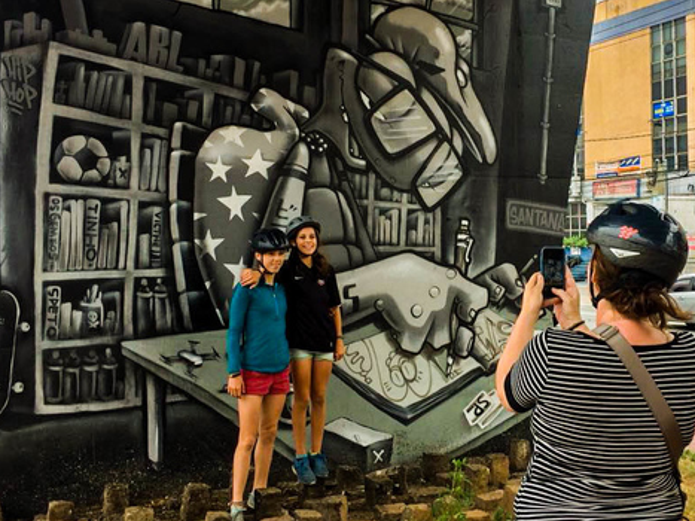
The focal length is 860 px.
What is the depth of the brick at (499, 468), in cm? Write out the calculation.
Edge pixels: (495, 452), (502, 487)
Actual span ≈ 26.4 cm
Span in pixels = √((502 − 495)² + (487 − 452)²) = 36 px
Distance = focal length × actual span ÷ span in pixels = 860 × 26.4 ÷ 36 = 630.7 cm
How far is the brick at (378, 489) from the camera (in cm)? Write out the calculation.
Edge pixels: (378, 470), (378, 505)
Actual span ≈ 23.5 cm
Span in pixels = 505 − 470 = 35 px
Distance = focal length × actual span ÷ span in pixels = 860 × 23.5 ÷ 35 = 577.4 cm
